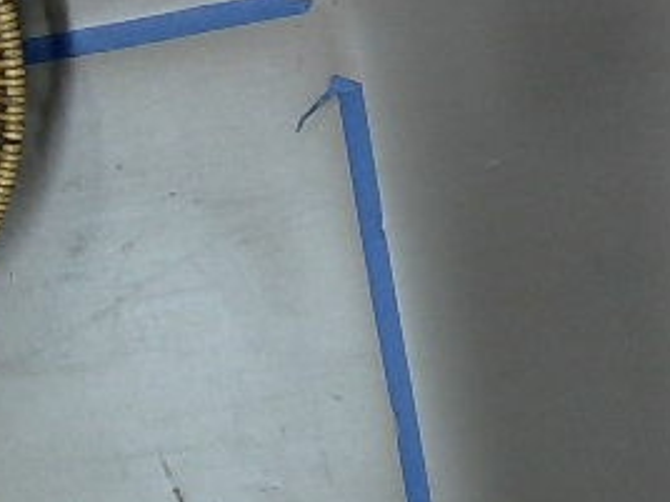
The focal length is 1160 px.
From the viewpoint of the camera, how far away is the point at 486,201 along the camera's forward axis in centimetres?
45.3

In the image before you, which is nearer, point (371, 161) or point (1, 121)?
point (1, 121)

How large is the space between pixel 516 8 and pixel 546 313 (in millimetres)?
120

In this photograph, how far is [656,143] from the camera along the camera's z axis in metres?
0.447

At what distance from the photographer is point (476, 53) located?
442 mm

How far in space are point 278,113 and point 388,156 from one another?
0.046 meters

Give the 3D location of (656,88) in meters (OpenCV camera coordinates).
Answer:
(0.122, -0.062, 0.443)

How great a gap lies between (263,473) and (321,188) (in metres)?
0.122

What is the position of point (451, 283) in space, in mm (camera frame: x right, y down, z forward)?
(46, 13, 460)

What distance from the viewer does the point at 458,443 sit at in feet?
1.550

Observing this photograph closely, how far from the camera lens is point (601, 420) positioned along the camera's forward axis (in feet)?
1.539

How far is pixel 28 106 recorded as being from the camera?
45.2cm

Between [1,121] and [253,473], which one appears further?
[253,473]

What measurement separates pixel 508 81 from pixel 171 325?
0.165 m

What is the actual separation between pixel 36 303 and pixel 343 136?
0.464 ft

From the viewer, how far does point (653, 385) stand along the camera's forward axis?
0.466 m

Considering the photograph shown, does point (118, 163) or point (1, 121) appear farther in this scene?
point (118, 163)

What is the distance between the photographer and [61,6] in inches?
17.46

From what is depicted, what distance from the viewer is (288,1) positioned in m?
0.440

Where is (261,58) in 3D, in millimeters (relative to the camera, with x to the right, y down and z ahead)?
(-28, -74, 445)
